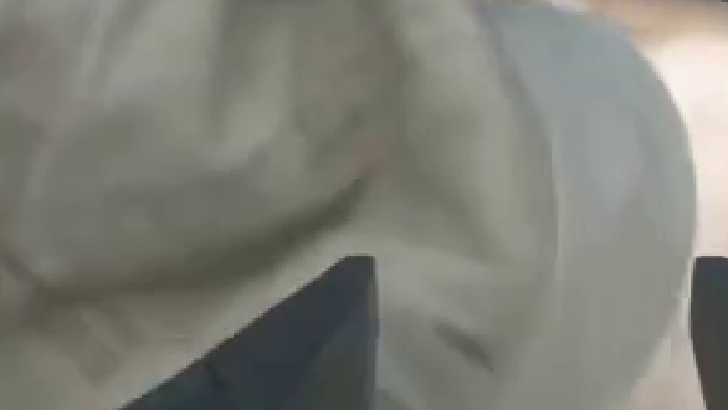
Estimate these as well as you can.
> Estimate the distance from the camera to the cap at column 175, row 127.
Approximately 15.6 cm
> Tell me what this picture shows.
It is a blurry close-up of creased beige-grey fabric with a smooth blue-grey rim on its right, probably a cap, with two dark gripper tips at the bottom.
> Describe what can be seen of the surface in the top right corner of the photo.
Only a small part of a pale, pinkish-cream surface is visible there, and it is too blurry to identify.
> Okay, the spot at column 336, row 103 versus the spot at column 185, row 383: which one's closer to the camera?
The spot at column 185, row 383
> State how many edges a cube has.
A cube has 12 edges.
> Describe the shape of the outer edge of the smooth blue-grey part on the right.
Its outer edge is a broad, rounded curve that bulges to the right.
